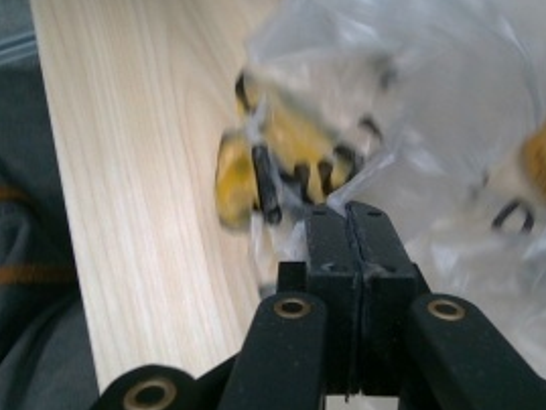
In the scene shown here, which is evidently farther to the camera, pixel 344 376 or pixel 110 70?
pixel 110 70

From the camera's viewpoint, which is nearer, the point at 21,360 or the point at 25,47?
the point at 21,360

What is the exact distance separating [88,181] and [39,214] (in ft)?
0.45

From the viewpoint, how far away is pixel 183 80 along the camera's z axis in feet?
0.70

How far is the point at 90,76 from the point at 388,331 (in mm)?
201

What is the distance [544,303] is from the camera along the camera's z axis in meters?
0.14

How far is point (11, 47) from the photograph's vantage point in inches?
44.84

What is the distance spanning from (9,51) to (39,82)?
96.7cm

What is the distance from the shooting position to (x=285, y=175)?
0.13m

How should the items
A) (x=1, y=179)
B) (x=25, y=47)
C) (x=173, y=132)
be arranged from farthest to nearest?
(x=25, y=47)
(x=1, y=179)
(x=173, y=132)

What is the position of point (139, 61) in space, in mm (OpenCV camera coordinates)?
(-66, -71, 221)

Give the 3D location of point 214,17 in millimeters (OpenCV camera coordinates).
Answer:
(-30, -97, 227)

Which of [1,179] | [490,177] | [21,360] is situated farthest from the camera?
[1,179]

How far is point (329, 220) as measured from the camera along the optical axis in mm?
98

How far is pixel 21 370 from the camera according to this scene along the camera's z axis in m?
0.26

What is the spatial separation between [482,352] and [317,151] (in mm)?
84

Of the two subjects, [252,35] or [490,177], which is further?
[252,35]

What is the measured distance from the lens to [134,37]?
22.8cm

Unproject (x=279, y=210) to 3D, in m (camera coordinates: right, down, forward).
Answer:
(0.002, 0.001, 0.122)

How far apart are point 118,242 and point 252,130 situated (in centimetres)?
8.3

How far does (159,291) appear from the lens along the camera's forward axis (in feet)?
0.56

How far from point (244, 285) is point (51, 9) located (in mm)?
189

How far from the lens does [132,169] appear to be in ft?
0.64
